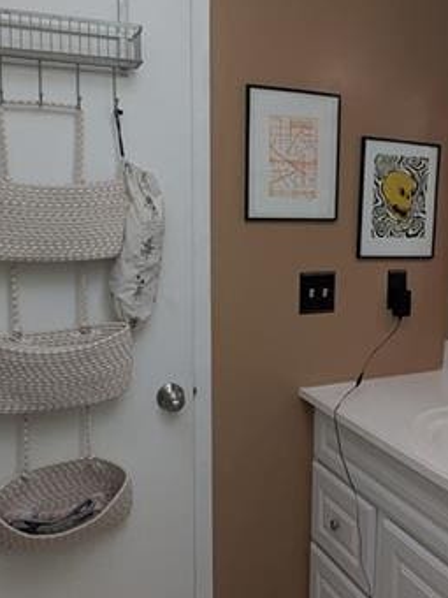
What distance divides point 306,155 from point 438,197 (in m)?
0.50

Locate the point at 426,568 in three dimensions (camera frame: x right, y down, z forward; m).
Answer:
(0.47, 0.62, 1.41)

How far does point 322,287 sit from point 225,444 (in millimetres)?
538

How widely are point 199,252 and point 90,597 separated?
0.96 m

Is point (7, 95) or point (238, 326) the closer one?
point (7, 95)

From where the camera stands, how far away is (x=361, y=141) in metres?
1.85

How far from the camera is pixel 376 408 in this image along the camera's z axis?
1706mm

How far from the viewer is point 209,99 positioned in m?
1.67

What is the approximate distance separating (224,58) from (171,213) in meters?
0.44

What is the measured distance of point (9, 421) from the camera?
165 cm

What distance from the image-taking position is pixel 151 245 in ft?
5.27

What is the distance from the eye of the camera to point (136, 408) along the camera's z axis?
1738 mm

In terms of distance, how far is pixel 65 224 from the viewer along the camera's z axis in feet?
4.96

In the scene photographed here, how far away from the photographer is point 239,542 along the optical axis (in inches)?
75.5

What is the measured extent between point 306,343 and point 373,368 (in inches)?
10.2

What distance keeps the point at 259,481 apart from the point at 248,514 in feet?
0.34

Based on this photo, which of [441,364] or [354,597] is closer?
[354,597]

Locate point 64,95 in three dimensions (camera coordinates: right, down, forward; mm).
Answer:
(-374, -491, 1566)

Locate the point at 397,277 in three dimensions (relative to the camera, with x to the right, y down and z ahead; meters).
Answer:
(0.56, -0.07, 1.95)

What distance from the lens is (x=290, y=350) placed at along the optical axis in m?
1.88
